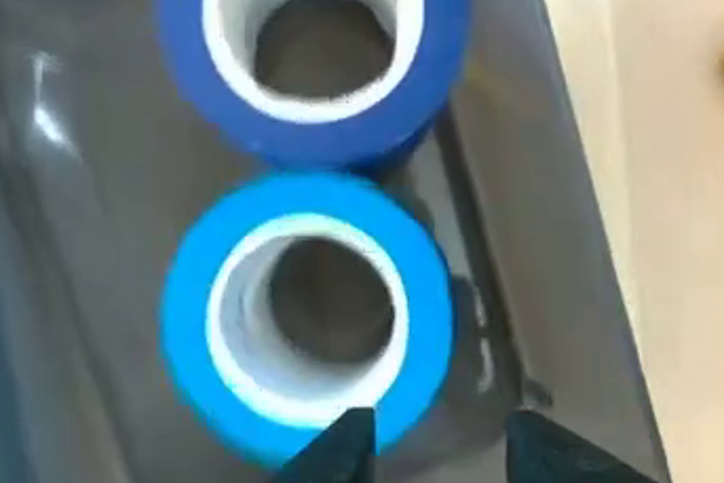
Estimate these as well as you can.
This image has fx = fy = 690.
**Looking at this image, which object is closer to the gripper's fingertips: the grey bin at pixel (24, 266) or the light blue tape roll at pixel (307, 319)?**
The light blue tape roll

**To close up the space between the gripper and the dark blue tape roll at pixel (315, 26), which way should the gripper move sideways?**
Left

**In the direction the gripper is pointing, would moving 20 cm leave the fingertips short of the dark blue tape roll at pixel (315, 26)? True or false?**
False

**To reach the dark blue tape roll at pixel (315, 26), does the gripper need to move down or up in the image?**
Up

